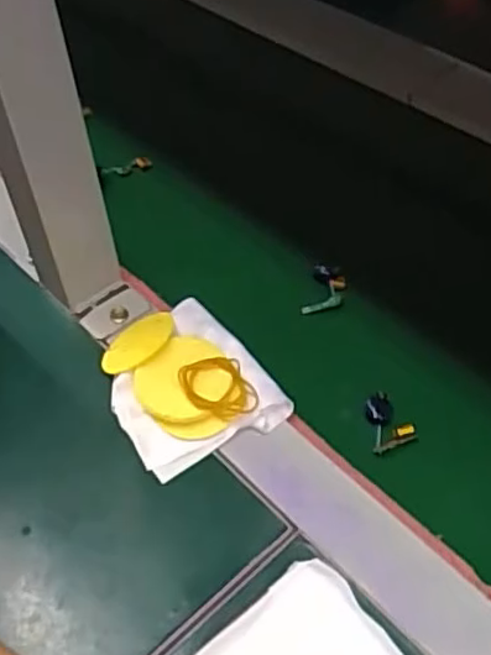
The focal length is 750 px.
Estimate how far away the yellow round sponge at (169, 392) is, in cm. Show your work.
Edge pixels: (180, 334), (180, 439)
Physical size ≈ 5.9 cm
Size in pixels = 439 - 334 = 105 px
Depth = focal length × physical size / size in pixels = 750 × 5.9 / 105 = 42.1 cm
